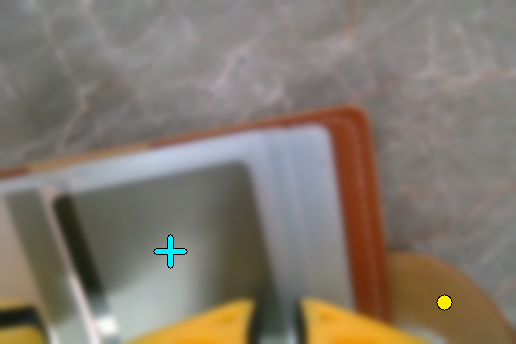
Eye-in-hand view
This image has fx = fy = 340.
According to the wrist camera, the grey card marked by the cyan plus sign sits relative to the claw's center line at 1.7 cm up.
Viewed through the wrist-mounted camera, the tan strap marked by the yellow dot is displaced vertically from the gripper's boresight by 0.8 cm up.
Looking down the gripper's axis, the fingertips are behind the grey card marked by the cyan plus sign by 0.6 cm.
